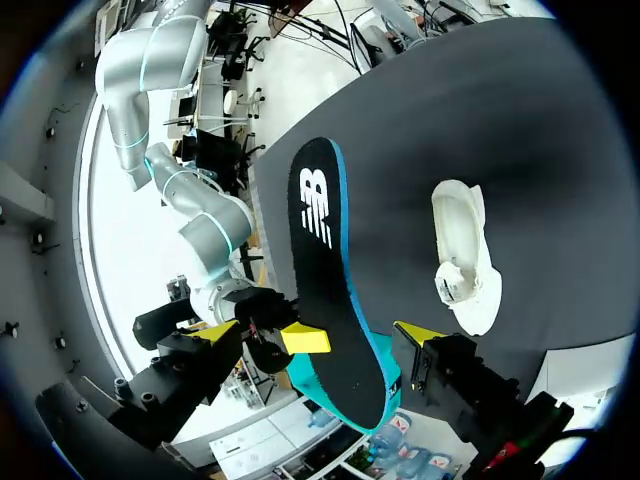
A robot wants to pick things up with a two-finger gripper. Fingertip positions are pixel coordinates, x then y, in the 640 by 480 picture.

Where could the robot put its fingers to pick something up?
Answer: [[438, 264], [488, 244]]

